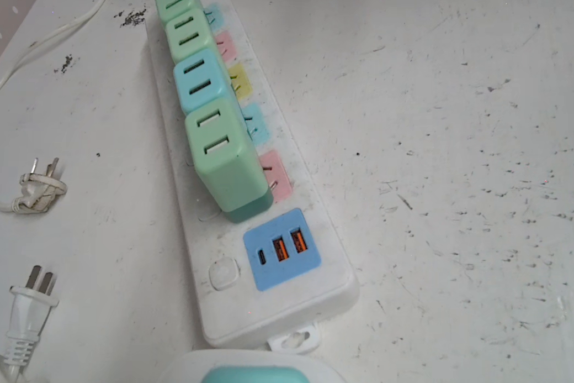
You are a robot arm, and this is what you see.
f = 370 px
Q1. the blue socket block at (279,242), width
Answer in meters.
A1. I'd estimate 0.034 m.

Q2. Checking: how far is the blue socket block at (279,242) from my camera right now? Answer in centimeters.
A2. The camera is 19.0 cm from the blue socket block at (279,242).

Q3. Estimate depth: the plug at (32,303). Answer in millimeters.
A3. Maybe 244 mm.

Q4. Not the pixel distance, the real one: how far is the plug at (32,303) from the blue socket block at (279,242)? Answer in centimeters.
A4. Close to 17.1 cm.

